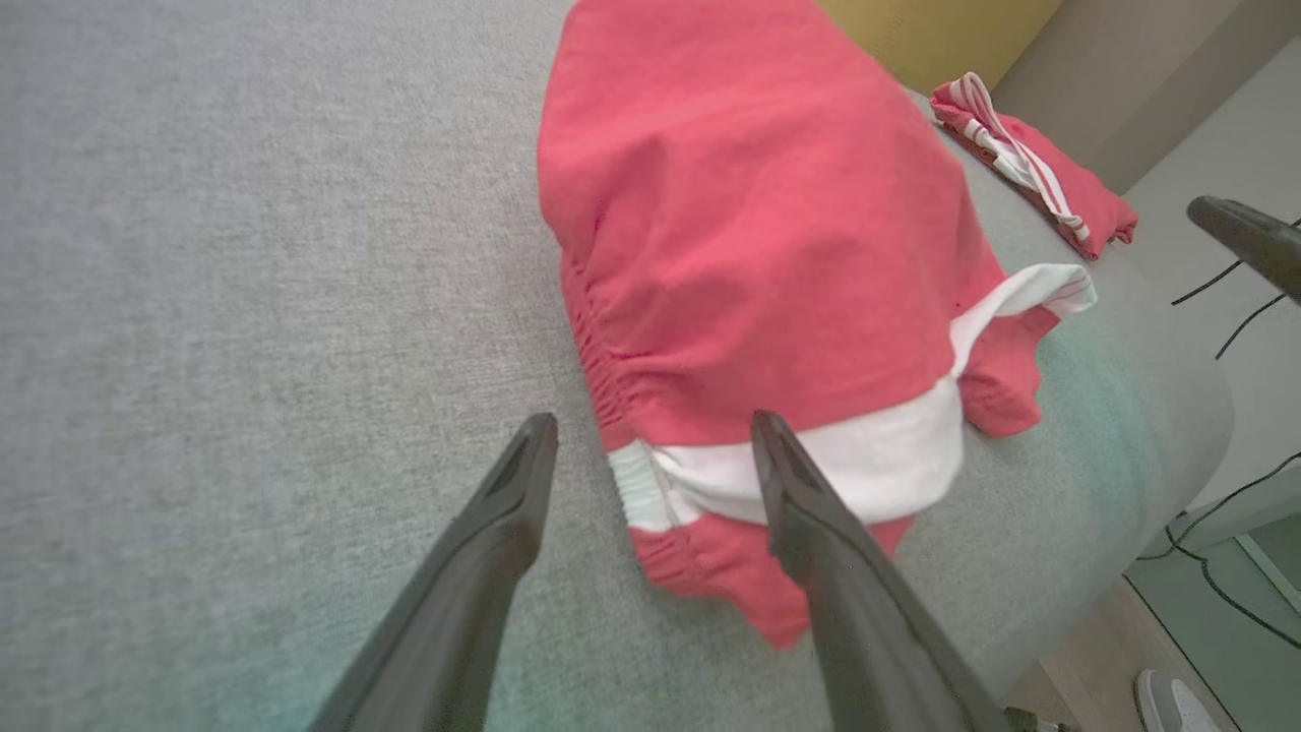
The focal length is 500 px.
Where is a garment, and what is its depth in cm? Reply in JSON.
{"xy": [751, 223], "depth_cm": 10.5}
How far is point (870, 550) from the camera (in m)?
0.073
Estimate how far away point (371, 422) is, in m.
0.111
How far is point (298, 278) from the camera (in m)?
0.121
